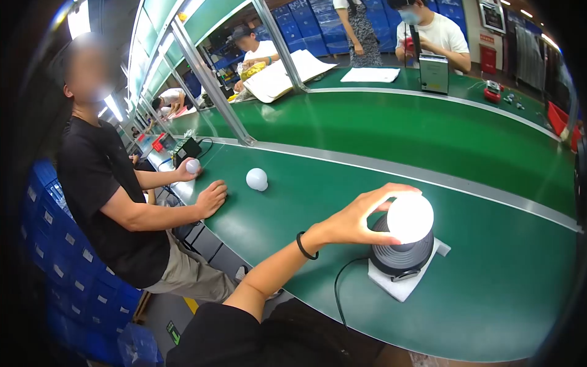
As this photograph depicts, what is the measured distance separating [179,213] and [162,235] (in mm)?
300

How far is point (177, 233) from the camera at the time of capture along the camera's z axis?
95.5 cm

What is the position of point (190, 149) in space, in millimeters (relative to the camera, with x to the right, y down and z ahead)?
(-558, -180, 905)

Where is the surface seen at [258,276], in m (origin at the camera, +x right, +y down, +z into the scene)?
(-0.058, 0.152, 0.282)

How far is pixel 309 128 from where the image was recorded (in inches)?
46.64

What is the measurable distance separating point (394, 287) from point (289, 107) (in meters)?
1.109

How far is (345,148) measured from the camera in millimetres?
1242

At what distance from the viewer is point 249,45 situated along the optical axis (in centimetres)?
132.1

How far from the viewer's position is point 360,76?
825mm

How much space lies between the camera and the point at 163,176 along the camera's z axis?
27.59 inches

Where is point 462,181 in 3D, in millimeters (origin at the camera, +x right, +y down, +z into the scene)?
(400, -4, 314)

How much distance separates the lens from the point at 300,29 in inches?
129.56

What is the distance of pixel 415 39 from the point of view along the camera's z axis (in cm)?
51.8

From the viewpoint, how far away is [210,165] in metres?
0.819

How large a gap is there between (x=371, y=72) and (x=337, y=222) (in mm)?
952

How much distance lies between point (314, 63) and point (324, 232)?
119.9cm
